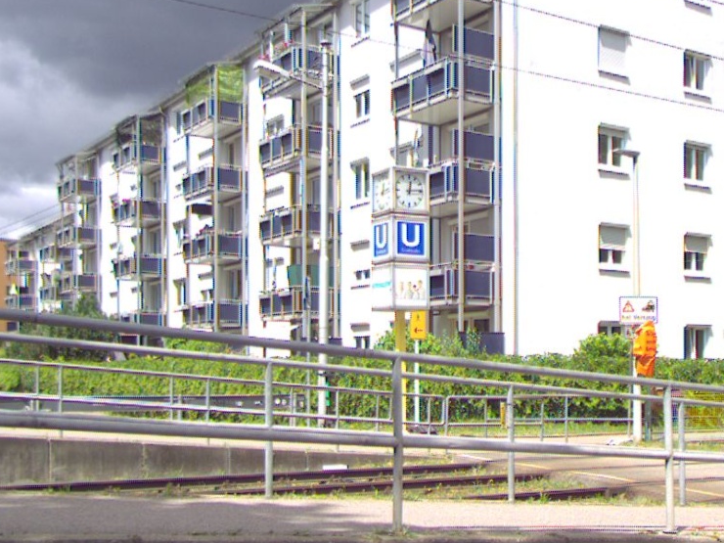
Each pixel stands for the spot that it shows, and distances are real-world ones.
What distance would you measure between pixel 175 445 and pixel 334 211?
22708mm

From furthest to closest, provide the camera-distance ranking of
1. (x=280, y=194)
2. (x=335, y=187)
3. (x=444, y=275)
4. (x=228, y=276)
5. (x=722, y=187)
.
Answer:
(x=228, y=276)
(x=280, y=194)
(x=335, y=187)
(x=722, y=187)
(x=444, y=275)

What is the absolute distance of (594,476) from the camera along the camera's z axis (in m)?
11.7

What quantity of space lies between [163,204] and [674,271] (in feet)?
93.0

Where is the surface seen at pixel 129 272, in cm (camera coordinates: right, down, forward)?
(-1231, 12, 5184)

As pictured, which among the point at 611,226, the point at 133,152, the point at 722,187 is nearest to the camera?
the point at 611,226

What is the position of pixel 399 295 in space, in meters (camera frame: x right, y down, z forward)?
(0.65, 0.42, 16.69)

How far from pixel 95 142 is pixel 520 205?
39371mm

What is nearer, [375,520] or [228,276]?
[375,520]

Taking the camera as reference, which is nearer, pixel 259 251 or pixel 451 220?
pixel 451 220

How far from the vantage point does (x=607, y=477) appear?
1124 cm

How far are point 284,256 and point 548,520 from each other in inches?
1310

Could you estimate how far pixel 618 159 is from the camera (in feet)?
94.5

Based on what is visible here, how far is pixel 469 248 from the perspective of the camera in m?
26.9

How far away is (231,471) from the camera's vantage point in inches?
484

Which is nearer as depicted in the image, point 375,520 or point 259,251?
point 375,520

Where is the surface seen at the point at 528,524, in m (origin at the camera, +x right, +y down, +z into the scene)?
(0.96, 1.40, 5.42)

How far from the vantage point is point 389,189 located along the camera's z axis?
16.8 m

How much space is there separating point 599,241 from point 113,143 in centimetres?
3067

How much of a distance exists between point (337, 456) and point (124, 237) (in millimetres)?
42909

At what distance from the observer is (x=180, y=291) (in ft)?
159

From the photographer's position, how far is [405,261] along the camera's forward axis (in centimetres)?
1682

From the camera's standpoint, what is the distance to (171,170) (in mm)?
49326
